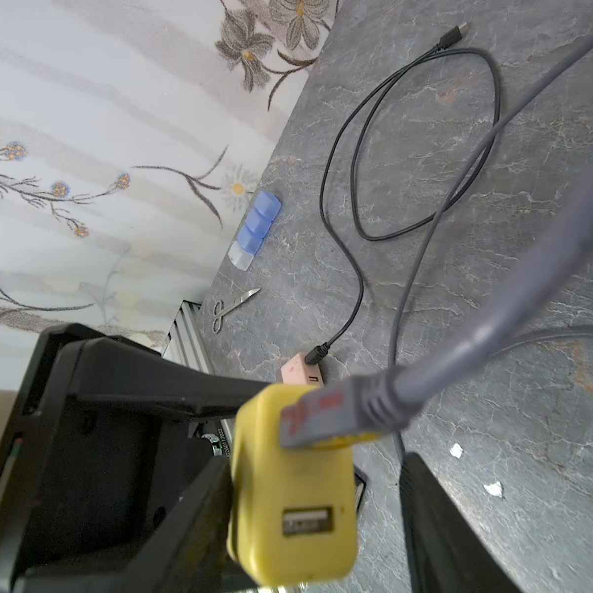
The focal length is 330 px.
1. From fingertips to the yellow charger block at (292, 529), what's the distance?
1.4 cm.
